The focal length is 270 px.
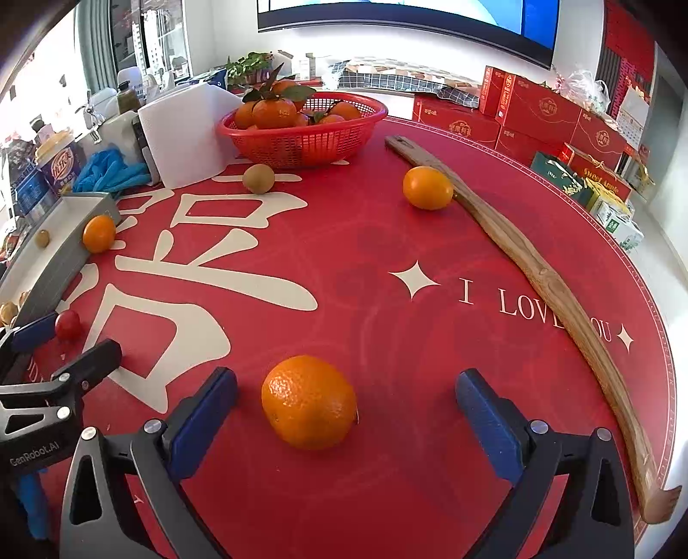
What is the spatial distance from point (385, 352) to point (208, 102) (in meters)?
0.263

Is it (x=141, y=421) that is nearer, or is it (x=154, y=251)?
(x=141, y=421)

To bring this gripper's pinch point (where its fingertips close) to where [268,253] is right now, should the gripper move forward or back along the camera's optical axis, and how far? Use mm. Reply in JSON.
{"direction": "forward", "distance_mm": 31}

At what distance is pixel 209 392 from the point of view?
82mm

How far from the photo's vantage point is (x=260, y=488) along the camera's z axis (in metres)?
0.083

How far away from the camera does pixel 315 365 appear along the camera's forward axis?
8.9 centimetres

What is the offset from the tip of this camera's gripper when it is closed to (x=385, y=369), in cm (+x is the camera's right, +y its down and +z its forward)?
(1.7, -0.2, -1.2)

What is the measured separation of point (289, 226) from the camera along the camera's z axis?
0.175m

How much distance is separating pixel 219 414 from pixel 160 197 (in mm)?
241

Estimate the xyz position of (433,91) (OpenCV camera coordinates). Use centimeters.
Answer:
(45.5, -106.5, 104.5)

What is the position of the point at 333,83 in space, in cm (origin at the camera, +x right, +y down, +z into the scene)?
(-7.5, -114.6, 111.2)

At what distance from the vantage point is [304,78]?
1.256 m

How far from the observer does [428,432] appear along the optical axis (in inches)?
3.91

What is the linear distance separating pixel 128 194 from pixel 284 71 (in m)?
1.725

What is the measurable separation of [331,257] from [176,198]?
18.0 centimetres

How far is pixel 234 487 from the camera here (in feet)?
0.271

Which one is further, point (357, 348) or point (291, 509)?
point (357, 348)

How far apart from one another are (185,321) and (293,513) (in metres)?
0.114

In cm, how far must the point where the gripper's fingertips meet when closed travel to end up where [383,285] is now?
4.9

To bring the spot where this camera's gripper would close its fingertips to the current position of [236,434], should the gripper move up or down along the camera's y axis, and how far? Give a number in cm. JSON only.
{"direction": "down", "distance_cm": 2.5}

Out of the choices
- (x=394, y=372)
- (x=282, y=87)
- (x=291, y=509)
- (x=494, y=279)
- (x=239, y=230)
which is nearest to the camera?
(x=291, y=509)

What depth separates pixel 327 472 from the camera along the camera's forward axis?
0.090 metres

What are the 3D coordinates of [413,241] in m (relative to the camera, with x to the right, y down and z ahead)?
(0.044, -0.034, 0.168)

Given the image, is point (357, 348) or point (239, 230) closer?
point (357, 348)

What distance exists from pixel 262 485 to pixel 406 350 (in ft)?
0.298

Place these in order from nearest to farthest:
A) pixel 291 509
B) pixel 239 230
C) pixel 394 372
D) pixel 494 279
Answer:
pixel 291 509 → pixel 394 372 → pixel 494 279 → pixel 239 230

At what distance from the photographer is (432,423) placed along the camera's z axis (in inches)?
4.00
